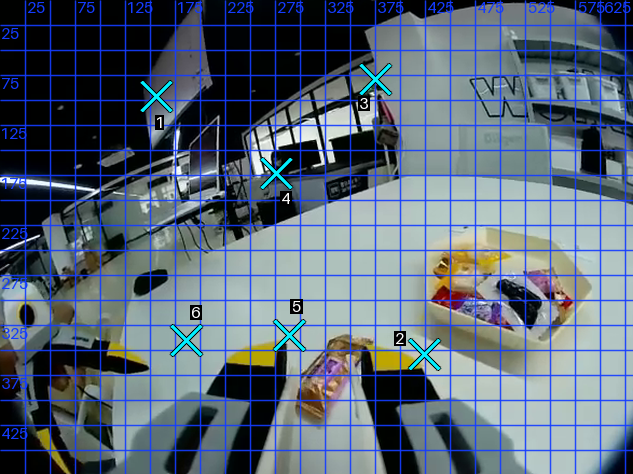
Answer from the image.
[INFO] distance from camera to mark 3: 105 inches
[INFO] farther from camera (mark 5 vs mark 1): mark 1
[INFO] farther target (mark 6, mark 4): mark 4
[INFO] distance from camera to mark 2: 6 inches
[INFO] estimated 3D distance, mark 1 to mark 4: 99 inches
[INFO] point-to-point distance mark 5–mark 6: 6 inches
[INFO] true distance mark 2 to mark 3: 140 inches
